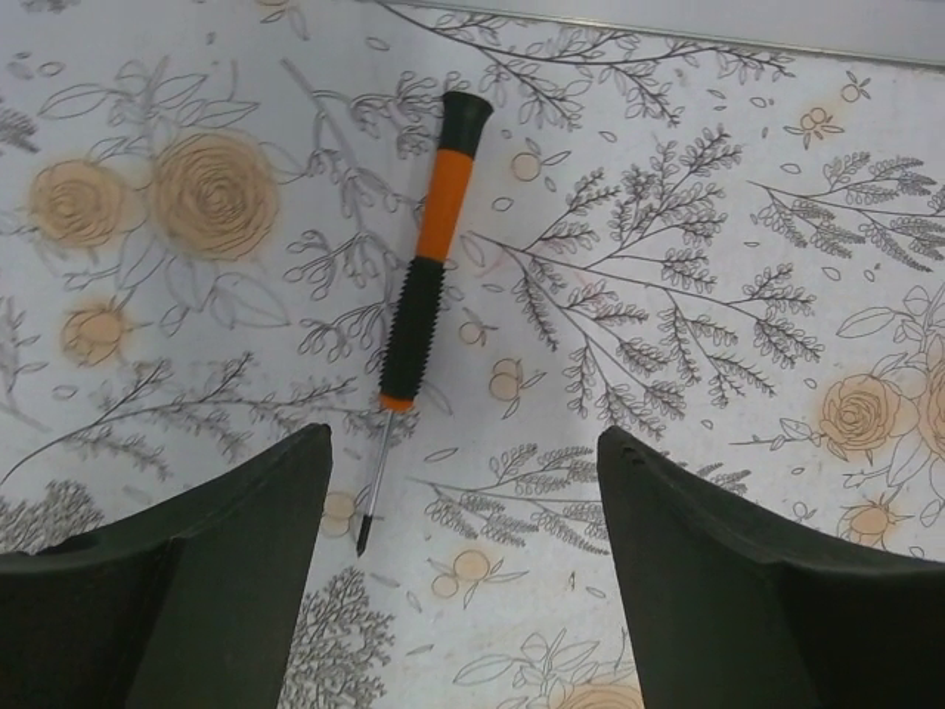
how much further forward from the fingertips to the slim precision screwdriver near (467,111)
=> 8.1cm.
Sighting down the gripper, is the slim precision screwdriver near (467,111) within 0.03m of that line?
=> No.
